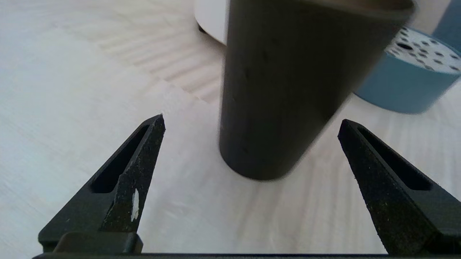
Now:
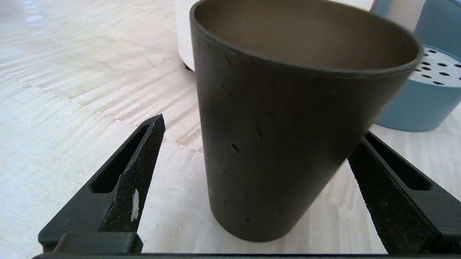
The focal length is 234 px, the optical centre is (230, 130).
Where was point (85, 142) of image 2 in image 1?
[103, 79]
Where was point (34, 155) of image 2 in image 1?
[58, 84]
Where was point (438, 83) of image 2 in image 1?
[428, 67]
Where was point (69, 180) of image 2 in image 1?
[87, 106]
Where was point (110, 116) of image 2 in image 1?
[126, 61]
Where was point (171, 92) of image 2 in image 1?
[184, 49]
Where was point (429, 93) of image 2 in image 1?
[419, 75]
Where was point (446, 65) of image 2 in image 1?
[442, 54]
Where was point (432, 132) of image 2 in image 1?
[418, 116]
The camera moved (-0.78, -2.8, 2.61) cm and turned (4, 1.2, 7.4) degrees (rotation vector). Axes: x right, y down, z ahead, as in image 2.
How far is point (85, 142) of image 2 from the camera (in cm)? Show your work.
Match in image 1: (103, 79)
Lens distortion: small
Without the rotation = (103, 79) rotated by (-4, -1.2, -7.4) degrees = (93, 112)
Shift in y = 112 − 142 = -30 px
Pixels from centre = 112 − 130 = -18 px
Depth = (focal length × move down − pixels from centre × move ahead) ÷ shift = (234 × (-2.8) − (-18) × 2.61) ÷ (-30) = (-655.2 − (-46.98)) ÷ (-30) = -608.22 ÷ (-30) = 20.3 cm
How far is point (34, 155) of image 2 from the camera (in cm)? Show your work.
Match in image 1: (58, 84)
Lens distortion: too large to triangulate
Estimated depth ≈ 19.1 cm
